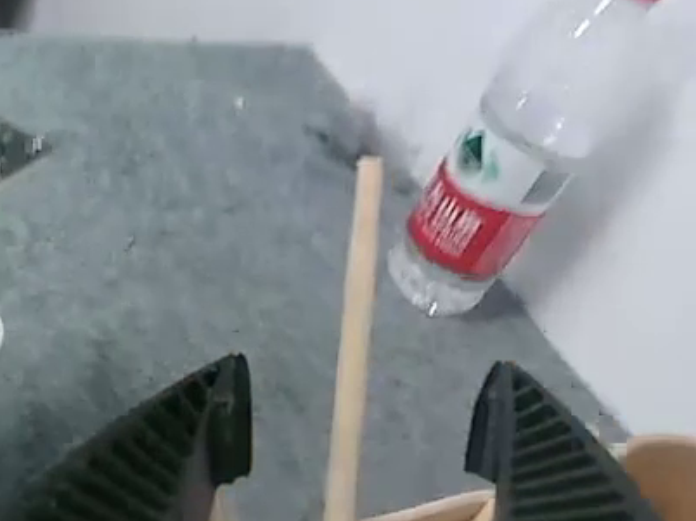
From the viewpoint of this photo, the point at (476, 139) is 39.0 centimetres away.
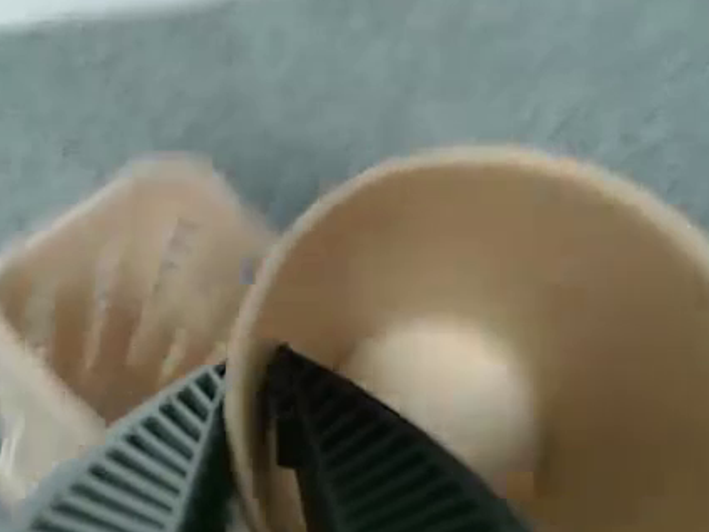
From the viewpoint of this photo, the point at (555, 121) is 41.2 centimetres away.
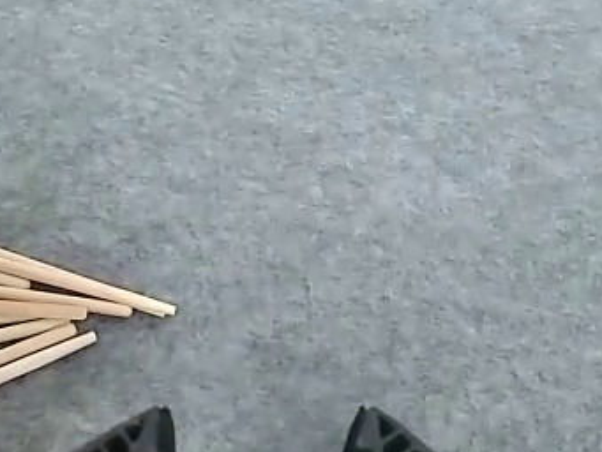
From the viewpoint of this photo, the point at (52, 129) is 36.1 centimetres away.
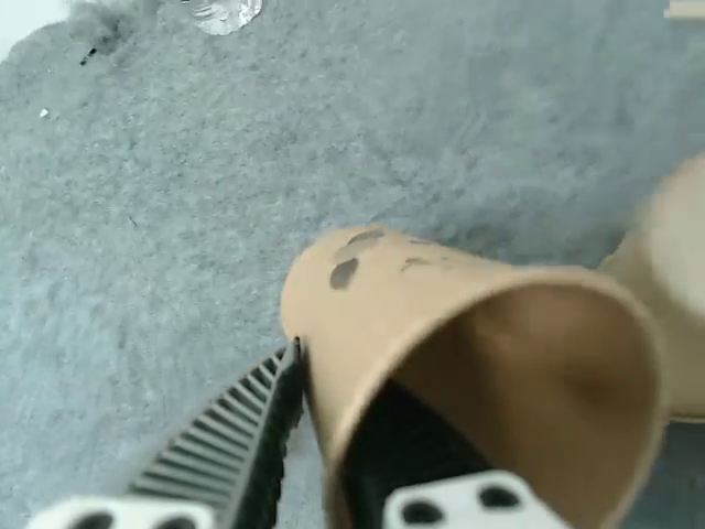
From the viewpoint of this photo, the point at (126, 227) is 28.5 centimetres away.
